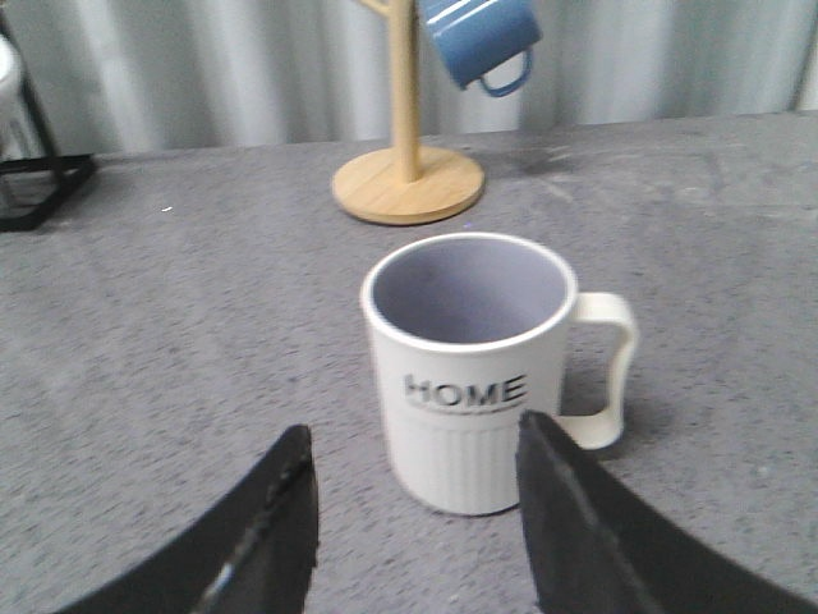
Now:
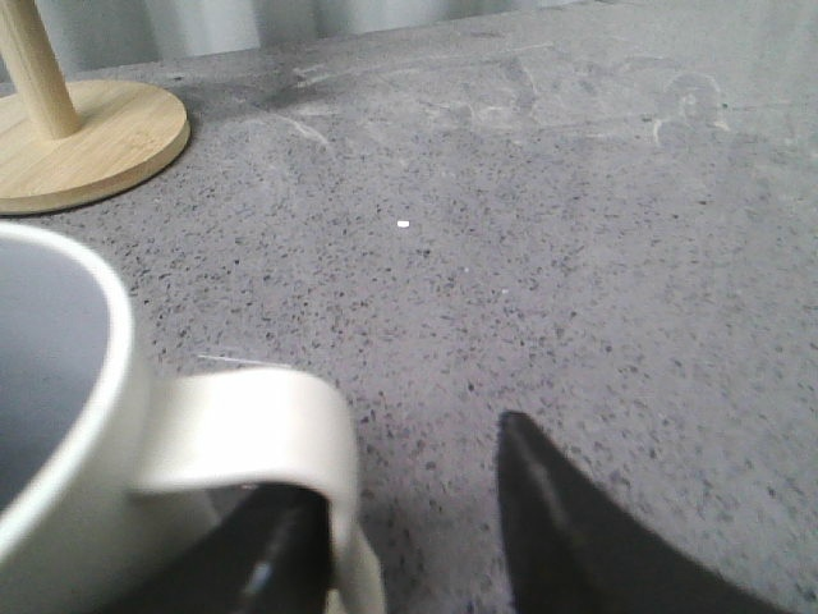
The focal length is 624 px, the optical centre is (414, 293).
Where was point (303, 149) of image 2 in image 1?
[556, 203]
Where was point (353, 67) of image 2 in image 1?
[588, 149]
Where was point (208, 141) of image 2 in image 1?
[493, 192]
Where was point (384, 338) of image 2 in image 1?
hidden
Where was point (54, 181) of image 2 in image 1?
[412, 207]
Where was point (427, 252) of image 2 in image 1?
[639, 274]
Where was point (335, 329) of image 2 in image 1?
hidden
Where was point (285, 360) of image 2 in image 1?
hidden
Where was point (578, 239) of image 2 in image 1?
[742, 279]
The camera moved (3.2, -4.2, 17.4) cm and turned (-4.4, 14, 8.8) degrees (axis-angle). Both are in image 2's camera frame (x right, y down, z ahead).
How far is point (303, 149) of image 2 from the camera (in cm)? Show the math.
Match in image 1: (556, 203)
Lens distortion: small
Corrected for the turn = (556, 203) rotated by (4.4, -14, -8.8) degrees = (384, 147)
Disparity in x = 384 - 303 = 81 px
Pixels from centre = 384 - 414 = -30 px
Depth = (focal length * move right - pixels from centre * move ahead) / disparity = (624 * 3.2 - (-30) * 17.4) / 81 = (1996.8 - (-522)) / 81 = 2518.8 / 81 = 31.1 cm
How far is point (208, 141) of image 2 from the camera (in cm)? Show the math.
Match in image 1: (493, 192)
Lens distortion: small
Corrected for the turn = (493, 192) rotated by (4.4, -14, -8.8) degrees = (320, 142)
Disparity in x = 320 - 208 = 112 px
Pixels from centre = 320 - 414 = -94 px
Depth = (focal length * move right - pixels from centre * move ahead) / disparity = (624 * 3.2 - (-94) * 17.4) / 112 = (1996.8 - (-1635.6)) / 112 = 3632.4 / 112 = 32.4 cm
